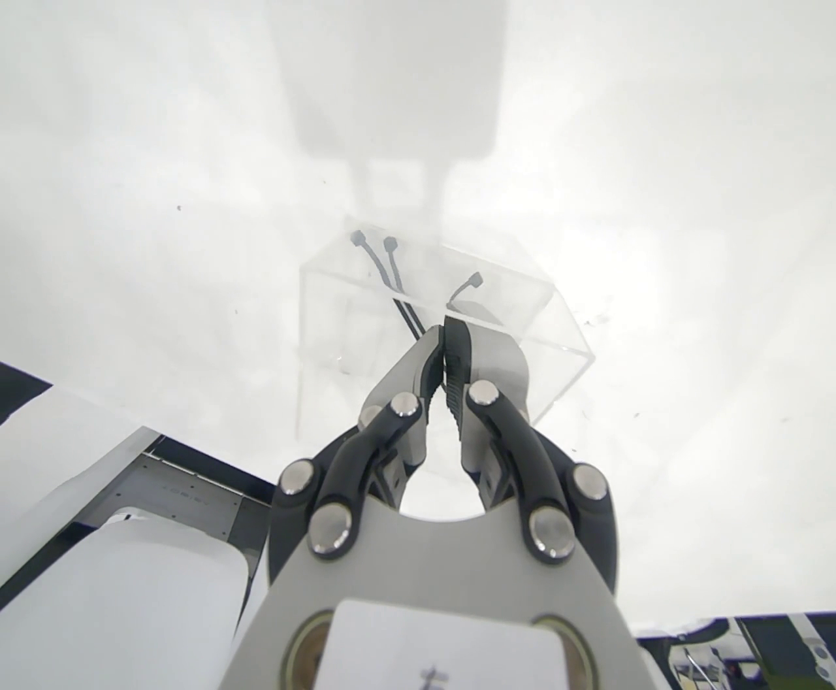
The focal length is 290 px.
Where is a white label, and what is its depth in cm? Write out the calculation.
Position in the image: (379, 645)
Opposite edges: (326, 644), (562, 644)
Size in the image = 562 - 326 = 236 px
Actual size ≈ 3.5 cm
Depth = focal length · actual size / size in the image = 290 · 3.5 / 236 = 4.3 cm
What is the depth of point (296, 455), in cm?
22.4
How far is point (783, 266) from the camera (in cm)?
11.0
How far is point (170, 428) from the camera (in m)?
0.214
